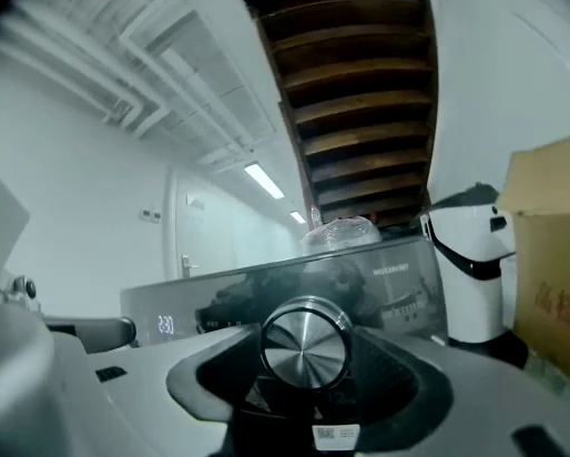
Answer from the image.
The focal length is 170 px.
Is the dial @ x=305, y=344 further back in the scene than point x=267, y=98?
[A] Yes
[B] No
Answer: B
Taking 3000 mm as the threshold, is point x=411, y=213 beyond it from the camera?
[A] Yes
[B] No
Answer: B
Measure the dial @ x=305, y=344 to point x=301, y=115, straight line.
[A] 872 mm
[B] 1477 mm
Answer: B
distance from camera to point x=388, y=282?
[A] 65 mm
[B] 45 mm
[C] 95 mm
Answer: C
Tell me how far into the scene point x=357, y=223 sits, measured from the camera.
[A] 939 mm
[B] 332 mm
[C] 197 mm
[D] 558 mm
Answer: A
Where along the depth axis is point x=295, y=243, counting from the camera?
[A] 10434 mm
[B] 5500 mm
[C] 1528 mm
[D] 2900 mm
Answer: B
Point x=401, y=315 vs point x=301, y=115, which is nearer the lens?
[A] point x=301, y=115
[B] point x=401, y=315
Answer: B
